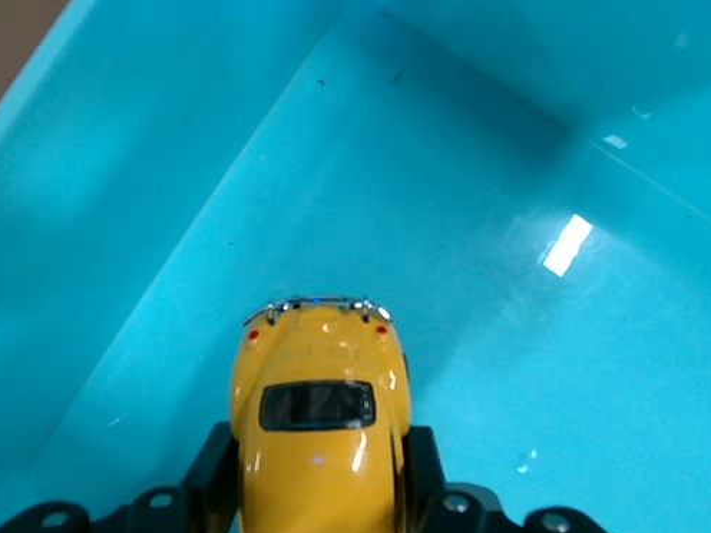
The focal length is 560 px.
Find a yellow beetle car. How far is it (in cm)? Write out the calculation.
Position in the image: (320, 399)
Edges: (240, 447), (402, 447)
Span in the image = 402 − 240 = 162 px
Physical span ≈ 4.0 cm
Depth = focal length × physical span / span in the image = 560 × 4.0 / 162 = 13.8 cm
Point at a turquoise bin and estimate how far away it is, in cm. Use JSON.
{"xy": [526, 129], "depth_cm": 20.8}
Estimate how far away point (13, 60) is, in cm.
21.4
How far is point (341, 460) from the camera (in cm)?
12.8
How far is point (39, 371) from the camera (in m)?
0.181
